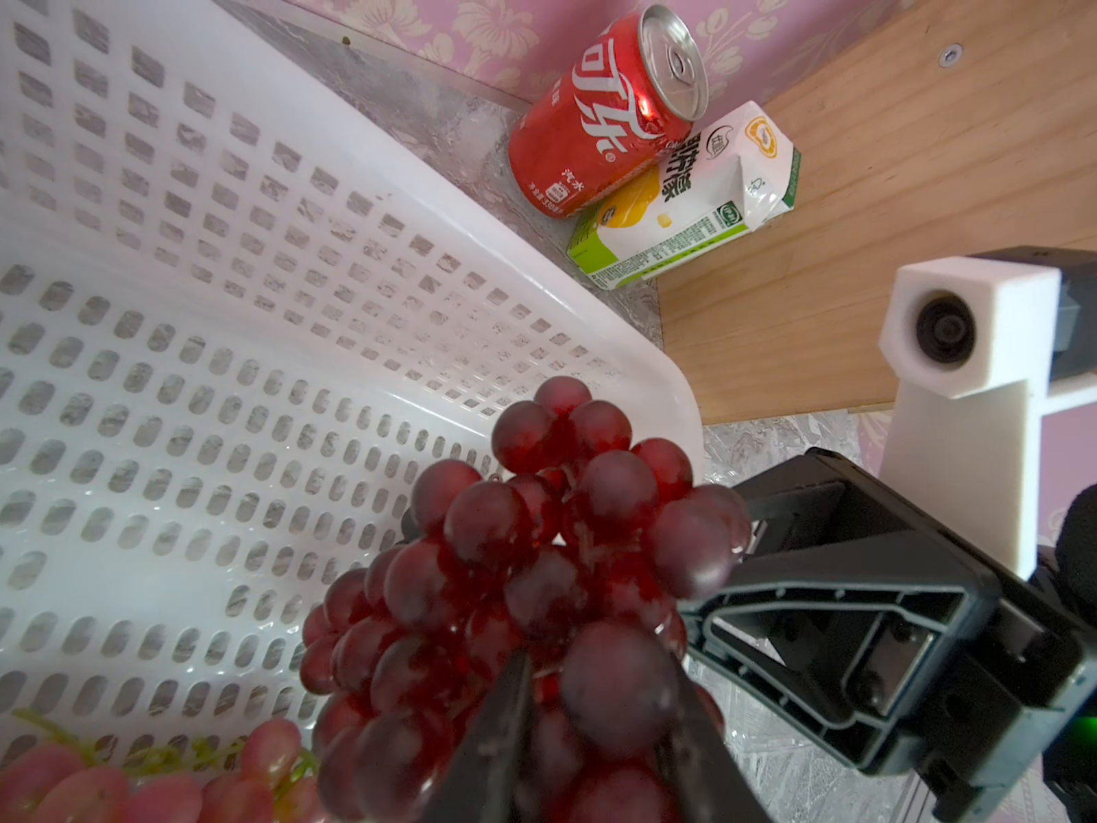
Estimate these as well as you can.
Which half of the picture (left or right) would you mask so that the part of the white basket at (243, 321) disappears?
left
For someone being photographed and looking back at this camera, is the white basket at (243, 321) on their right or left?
right
